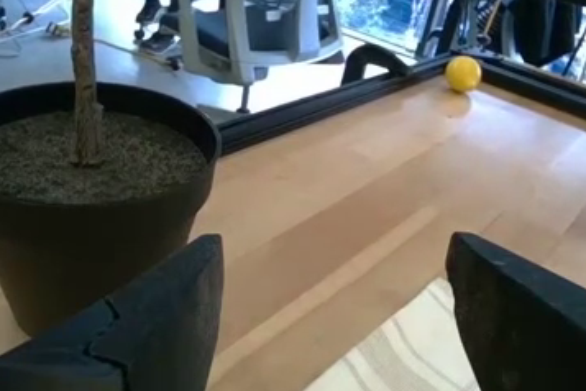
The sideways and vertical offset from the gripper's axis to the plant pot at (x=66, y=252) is 0.09 m left and 0.04 m down.
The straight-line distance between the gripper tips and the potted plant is 0.15 m.
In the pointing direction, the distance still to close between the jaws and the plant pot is 0.08 m.
